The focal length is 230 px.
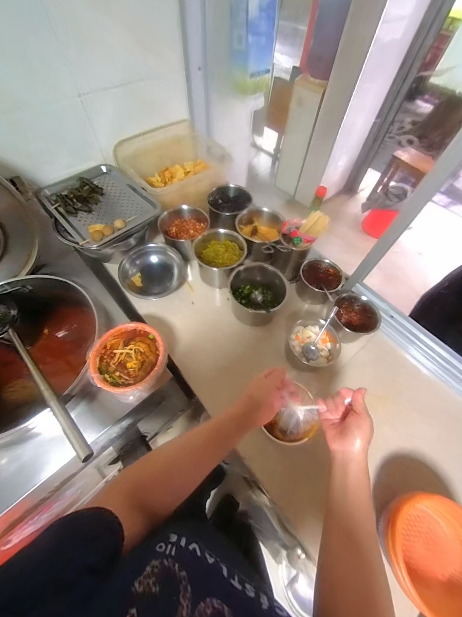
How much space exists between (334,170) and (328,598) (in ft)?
9.06

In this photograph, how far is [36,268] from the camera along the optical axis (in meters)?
0.81

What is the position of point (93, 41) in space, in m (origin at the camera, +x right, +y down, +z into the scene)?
(-0.378, -0.732, 0.644)

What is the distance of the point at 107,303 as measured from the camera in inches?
31.11

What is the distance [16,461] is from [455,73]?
3.880 ft

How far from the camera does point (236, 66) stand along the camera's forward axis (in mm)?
845

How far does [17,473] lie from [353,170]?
9.649 feet

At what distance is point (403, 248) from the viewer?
2192 mm

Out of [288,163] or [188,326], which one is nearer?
[188,326]

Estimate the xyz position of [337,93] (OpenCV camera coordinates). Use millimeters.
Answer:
(719, -1453, 1591)

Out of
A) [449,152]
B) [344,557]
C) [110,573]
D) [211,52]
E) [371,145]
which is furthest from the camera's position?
[371,145]

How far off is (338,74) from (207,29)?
124.0 centimetres

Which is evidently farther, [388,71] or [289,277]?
[388,71]

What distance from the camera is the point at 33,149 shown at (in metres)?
0.69

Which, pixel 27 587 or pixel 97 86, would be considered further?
pixel 97 86

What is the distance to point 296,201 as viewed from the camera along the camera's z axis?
2.35 metres

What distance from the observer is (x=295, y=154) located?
2.08 metres

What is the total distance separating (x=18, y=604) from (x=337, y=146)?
2.85 meters

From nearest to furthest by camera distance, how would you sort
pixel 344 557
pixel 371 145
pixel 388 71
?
1. pixel 344 557
2. pixel 388 71
3. pixel 371 145

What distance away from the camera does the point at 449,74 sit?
1.381ft

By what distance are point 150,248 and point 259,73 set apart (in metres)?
0.77

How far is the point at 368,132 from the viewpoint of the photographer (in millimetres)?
2030

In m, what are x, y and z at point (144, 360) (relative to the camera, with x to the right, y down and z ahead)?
(-0.230, 0.137, 0.623)
